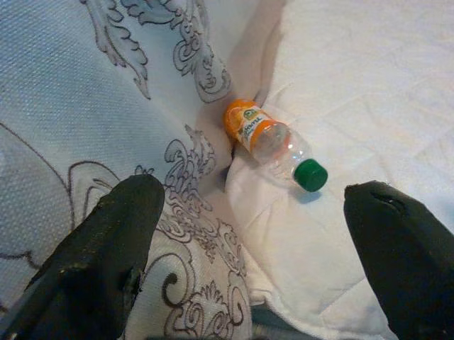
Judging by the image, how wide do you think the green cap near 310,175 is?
3.2 centimeters
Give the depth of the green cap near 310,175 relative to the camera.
28.6 centimeters
